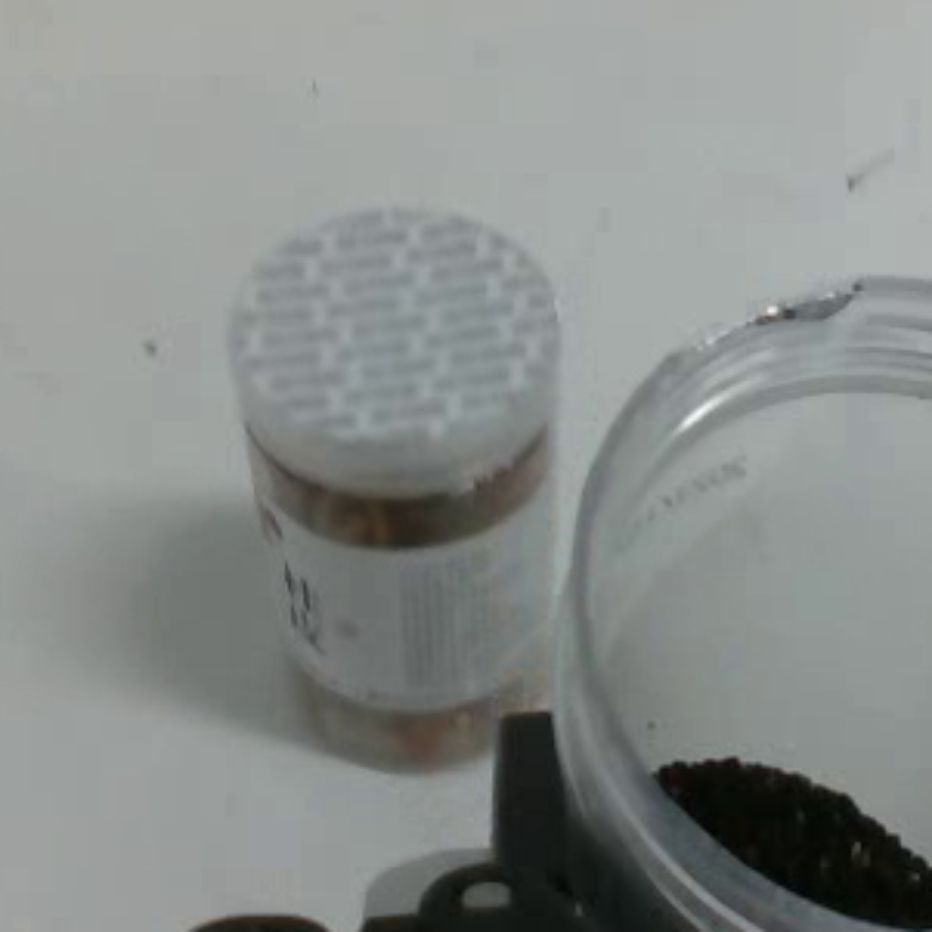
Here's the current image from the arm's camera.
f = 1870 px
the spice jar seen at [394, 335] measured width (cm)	6
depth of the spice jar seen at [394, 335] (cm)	35
